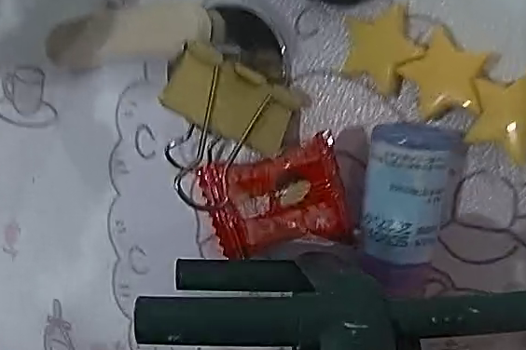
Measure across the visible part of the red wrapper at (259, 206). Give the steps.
Physical span ≈ 3.5 cm
Edge pixels: (212, 219), (341, 185)
Apparent span = √((341 − 212)² + (219 − 185)²) = 133 px
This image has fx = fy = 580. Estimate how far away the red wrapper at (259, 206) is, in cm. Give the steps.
Distance = focal length × physical span ÷ apparent span = 580 × 3.5 ÷ 133 = 15.3 cm
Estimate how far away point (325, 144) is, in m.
0.143
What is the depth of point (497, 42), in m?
0.135
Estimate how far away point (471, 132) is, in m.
0.138
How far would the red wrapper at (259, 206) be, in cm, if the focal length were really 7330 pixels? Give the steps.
Distance = focal length × physical span ÷ apparent span = 7330 × 3.5 ÷ 133 = 192.9 cm
